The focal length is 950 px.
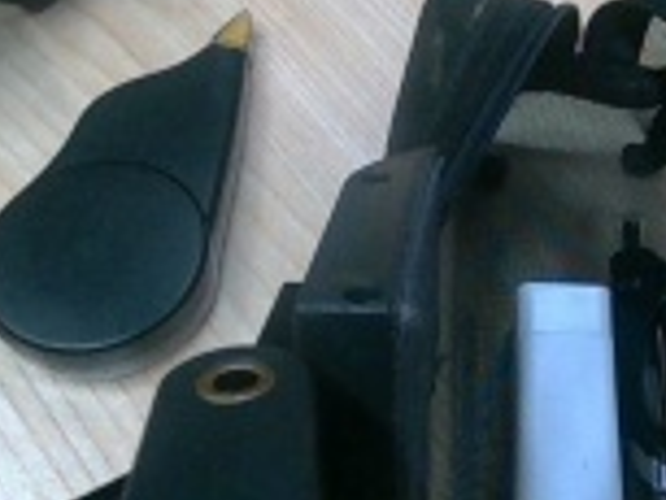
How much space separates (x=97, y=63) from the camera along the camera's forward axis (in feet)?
0.846

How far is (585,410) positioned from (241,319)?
0.080m

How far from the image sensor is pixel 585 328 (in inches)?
7.41

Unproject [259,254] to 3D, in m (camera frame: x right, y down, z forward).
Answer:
(-0.016, 0.001, 0.227)

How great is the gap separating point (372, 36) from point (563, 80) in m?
0.066

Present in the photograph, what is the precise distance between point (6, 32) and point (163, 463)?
0.736 ft

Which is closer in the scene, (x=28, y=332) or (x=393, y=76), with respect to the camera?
(x=28, y=332)

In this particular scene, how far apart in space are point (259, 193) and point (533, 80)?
0.072 metres

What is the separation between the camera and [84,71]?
0.256 m

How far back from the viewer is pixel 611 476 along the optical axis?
0.574ft

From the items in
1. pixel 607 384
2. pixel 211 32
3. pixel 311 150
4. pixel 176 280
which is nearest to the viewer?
pixel 607 384

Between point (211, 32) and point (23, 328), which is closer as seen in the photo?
point (23, 328)

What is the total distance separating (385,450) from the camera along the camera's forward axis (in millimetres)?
78

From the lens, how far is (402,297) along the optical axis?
0.077m

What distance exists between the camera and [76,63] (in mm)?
258

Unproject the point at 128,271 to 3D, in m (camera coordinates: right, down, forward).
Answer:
(-0.042, 0.004, 0.207)

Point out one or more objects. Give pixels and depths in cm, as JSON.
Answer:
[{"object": "black open pencil case", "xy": [646, 106], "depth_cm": 20.8}, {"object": "black pen", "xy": [659, 497], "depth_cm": 17.9}]

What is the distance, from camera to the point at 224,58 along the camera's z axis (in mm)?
241
